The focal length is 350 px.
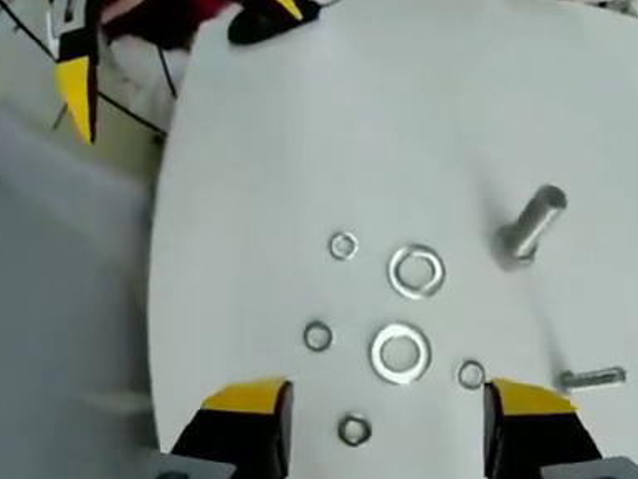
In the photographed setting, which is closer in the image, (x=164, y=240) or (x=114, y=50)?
(x=164, y=240)

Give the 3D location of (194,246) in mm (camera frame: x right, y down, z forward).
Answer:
(-88, 5, 235)

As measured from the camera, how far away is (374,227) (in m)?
0.224

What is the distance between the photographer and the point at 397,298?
0.660 ft

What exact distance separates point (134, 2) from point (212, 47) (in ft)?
0.555

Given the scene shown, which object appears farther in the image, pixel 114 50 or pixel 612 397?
pixel 114 50

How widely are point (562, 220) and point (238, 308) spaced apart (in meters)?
0.229

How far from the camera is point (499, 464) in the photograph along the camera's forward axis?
0.060 m

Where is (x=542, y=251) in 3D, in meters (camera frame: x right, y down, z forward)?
(0.147, 0.009, 0.199)

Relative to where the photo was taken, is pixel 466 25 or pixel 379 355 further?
pixel 466 25

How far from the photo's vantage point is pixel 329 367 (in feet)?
0.621

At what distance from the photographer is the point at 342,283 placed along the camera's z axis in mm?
210

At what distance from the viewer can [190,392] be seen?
19.2 centimetres

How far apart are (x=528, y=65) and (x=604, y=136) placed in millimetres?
110

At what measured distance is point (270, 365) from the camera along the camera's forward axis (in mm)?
194

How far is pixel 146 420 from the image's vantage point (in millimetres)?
193

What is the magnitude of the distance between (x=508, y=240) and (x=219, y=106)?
26.3cm

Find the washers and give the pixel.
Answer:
[400,352]
